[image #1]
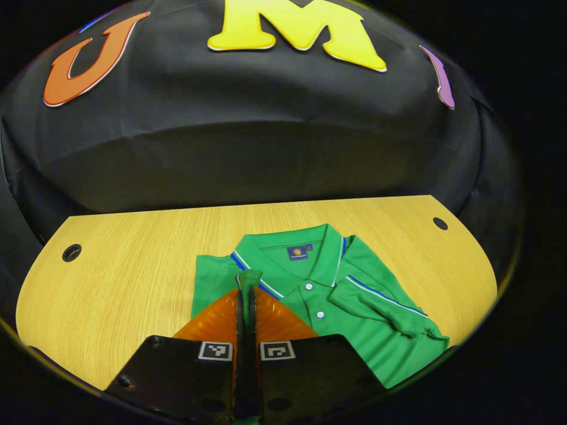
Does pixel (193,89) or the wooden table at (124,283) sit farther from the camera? pixel (193,89)
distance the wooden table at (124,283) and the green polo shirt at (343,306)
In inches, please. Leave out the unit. 10.9
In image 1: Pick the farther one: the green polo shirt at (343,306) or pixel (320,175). pixel (320,175)
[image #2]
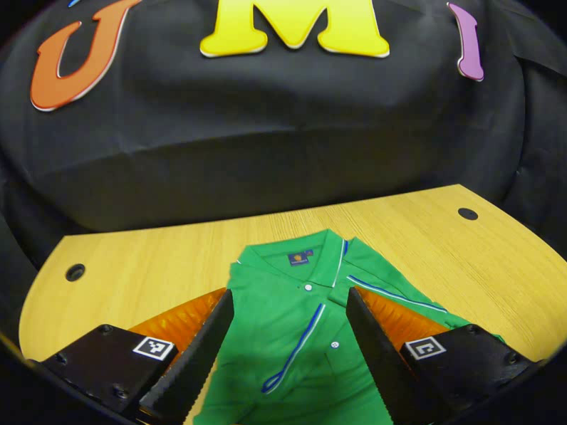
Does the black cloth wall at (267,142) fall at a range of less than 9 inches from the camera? no
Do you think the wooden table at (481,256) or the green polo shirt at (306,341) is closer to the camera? green polo shirt
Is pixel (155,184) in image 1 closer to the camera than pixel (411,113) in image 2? yes
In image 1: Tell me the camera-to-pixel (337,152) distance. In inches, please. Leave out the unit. 13.1
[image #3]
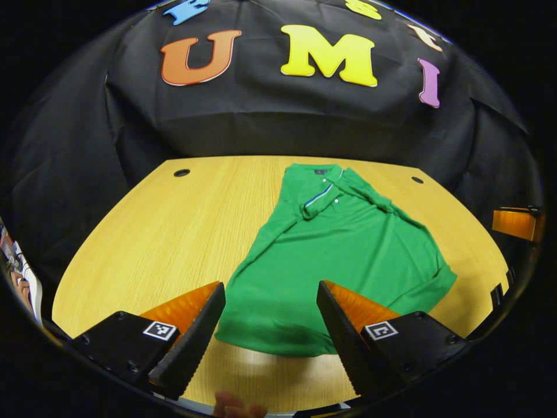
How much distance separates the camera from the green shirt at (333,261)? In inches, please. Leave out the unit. 10.0
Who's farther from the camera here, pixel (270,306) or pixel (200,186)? pixel (200,186)
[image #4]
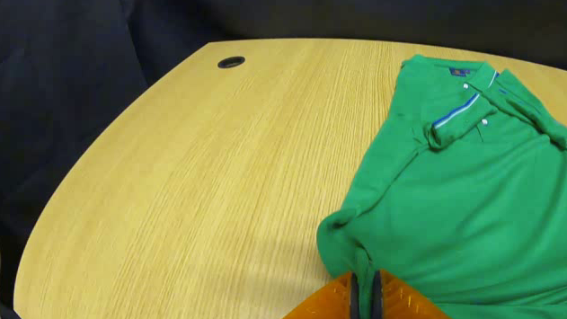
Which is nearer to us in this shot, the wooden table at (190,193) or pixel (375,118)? wooden table at (190,193)
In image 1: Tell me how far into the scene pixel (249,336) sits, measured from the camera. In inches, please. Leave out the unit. 3.0
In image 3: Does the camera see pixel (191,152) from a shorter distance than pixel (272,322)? no
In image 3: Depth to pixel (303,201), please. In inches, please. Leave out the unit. 14.6
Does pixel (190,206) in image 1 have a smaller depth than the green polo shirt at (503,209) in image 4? no
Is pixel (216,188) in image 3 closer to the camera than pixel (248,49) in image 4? yes
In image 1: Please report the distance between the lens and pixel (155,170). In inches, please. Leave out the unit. 10.9
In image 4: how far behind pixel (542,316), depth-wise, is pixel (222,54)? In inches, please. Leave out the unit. 18.0
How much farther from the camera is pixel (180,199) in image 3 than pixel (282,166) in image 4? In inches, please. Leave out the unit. 3.7
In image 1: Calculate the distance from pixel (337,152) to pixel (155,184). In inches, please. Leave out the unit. 14.0
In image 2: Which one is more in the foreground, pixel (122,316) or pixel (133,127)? pixel (122,316)
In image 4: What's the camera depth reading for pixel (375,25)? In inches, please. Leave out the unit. 20.8
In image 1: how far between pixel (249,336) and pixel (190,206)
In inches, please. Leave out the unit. 13.0
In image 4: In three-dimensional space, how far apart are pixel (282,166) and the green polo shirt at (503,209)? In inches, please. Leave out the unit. 8.6
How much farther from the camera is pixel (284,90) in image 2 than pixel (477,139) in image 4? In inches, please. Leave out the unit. 2.3
